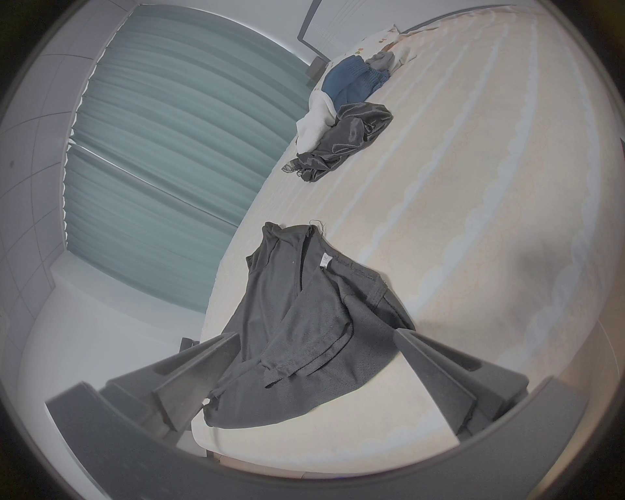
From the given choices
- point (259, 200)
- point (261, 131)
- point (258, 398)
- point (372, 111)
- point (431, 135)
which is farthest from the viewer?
point (261, 131)

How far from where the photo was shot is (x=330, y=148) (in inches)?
11.83

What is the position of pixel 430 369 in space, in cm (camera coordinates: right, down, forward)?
(5.0, 5.0, 5.2)

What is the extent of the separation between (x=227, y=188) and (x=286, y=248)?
4.880 feet

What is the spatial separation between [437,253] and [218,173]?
173.9 cm

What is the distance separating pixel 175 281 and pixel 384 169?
259.2 cm

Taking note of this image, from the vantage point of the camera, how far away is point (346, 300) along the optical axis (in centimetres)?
15.1

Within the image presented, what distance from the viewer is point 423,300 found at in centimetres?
10.7

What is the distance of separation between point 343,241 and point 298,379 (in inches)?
6.88

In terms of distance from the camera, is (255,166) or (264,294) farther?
(255,166)

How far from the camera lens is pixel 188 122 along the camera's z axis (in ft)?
3.368

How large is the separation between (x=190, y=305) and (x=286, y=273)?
2.685 meters

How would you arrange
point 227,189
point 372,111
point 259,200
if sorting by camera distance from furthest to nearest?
point 227,189 → point 259,200 → point 372,111

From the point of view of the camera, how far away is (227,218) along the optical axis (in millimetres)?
1629

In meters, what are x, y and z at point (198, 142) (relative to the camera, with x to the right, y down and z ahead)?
(-1.003, -0.950, 1.155)

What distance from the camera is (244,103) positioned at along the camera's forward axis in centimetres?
110.0

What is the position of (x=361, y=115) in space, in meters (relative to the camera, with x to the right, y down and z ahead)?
(0.088, -0.238, 0.244)

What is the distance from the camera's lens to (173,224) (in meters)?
1.484

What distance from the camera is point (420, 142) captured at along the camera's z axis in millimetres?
162

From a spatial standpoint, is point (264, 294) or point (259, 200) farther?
point (259, 200)

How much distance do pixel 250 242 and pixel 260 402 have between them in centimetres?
56.3

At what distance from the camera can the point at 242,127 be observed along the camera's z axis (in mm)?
1211

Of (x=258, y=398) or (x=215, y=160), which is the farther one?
(x=215, y=160)
